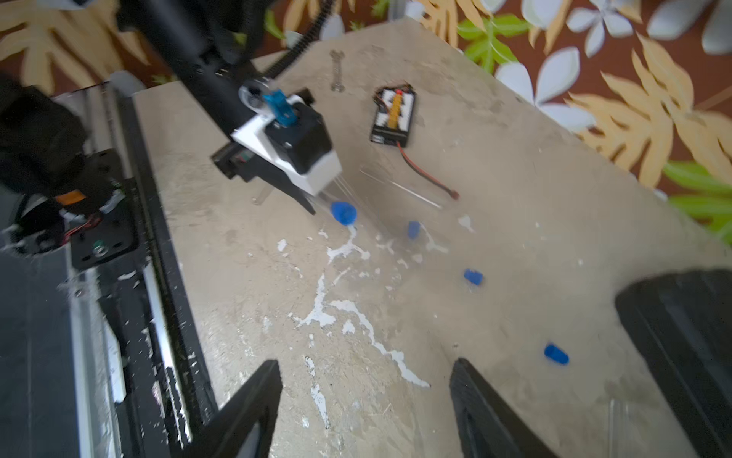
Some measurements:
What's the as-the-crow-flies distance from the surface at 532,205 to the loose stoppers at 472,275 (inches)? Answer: 6.8 inches
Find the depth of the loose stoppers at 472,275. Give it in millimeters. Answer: 336 millimeters
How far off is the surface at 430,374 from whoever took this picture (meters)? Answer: 0.288 meters
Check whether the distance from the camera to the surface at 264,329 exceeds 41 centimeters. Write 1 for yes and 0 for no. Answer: 0
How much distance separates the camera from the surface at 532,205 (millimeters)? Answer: 411 millimeters
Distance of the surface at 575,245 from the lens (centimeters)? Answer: 37.8 centimeters
